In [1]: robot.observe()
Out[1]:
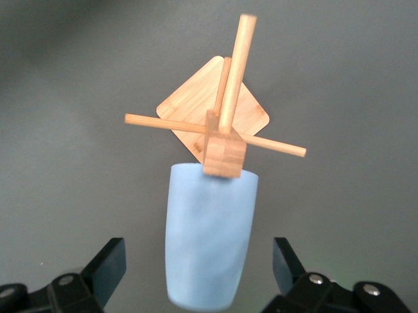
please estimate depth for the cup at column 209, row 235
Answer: About 18.4 cm.
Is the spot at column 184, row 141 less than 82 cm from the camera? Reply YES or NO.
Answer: YES.
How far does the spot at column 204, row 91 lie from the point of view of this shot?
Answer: About 47.3 cm.
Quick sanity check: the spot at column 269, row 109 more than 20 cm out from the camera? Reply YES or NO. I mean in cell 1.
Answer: YES.
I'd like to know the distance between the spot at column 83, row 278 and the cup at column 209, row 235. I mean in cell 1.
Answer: About 9.0 cm.
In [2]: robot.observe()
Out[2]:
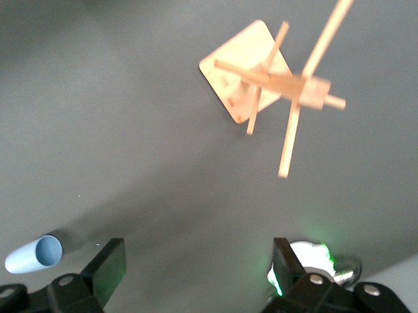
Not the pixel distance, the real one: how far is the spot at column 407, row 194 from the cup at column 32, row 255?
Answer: About 98.2 cm.
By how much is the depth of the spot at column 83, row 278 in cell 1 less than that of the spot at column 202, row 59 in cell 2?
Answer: 42.9 cm.
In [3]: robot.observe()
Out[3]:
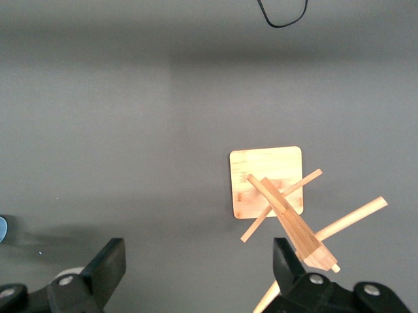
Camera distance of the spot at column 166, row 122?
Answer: About 58.1 cm.
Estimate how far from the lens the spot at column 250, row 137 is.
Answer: About 57.9 cm.
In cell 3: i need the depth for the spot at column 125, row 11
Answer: About 55.6 cm.
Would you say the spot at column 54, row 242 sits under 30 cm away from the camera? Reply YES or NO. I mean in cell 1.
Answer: NO.
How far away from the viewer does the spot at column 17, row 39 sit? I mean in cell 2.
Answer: About 50.7 cm.
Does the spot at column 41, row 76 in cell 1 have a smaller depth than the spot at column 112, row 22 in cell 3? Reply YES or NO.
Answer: YES.
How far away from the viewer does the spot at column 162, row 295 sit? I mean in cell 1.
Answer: About 58.5 cm.
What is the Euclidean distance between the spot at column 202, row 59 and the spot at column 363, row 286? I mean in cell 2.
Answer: About 51.9 cm.
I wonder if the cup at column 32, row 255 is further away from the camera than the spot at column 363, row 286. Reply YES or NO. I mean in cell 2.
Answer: YES.
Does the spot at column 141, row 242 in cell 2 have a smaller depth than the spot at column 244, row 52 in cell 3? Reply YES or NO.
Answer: NO.
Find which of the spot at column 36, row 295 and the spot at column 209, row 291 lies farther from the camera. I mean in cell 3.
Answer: The spot at column 209, row 291.
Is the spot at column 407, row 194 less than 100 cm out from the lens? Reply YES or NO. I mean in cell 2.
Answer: YES.
